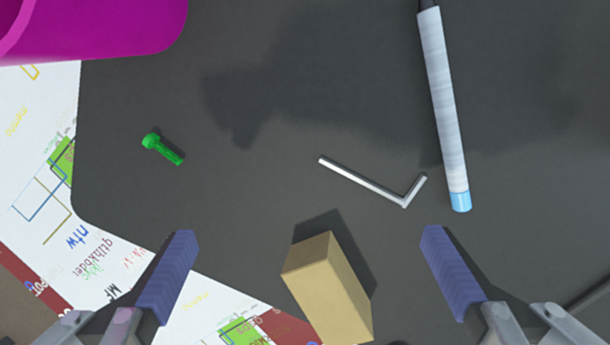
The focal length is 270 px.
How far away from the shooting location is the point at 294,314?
0.190 metres

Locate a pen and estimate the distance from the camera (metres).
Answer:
(442, 97), 0.124 metres

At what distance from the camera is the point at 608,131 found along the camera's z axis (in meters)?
0.126

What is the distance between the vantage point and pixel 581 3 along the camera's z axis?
11.3 cm

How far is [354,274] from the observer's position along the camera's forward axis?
0.554 feet

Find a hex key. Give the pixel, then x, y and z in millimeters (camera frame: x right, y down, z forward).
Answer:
(375, 187), at (39, 8, 148)

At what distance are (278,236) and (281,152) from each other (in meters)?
0.056

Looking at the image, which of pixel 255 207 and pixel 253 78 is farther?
pixel 255 207

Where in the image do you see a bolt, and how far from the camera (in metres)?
(159, 146), 0.158 metres

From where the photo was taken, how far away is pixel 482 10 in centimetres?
11.9

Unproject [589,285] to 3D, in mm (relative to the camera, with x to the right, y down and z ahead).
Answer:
(159, 63, 150)

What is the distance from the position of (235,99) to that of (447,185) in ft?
0.414

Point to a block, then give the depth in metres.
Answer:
(328, 291), 0.143 metres

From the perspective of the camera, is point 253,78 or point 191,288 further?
point 191,288

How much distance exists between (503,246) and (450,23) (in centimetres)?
12.2

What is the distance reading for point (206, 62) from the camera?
0.145 metres

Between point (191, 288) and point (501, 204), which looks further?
point (191, 288)

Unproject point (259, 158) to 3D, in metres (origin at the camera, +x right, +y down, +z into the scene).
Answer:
(-0.027, -0.008, 0.157)

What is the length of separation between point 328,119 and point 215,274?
0.443 feet

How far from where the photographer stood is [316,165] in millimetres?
153

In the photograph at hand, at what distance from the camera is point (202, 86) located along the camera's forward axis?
149 millimetres
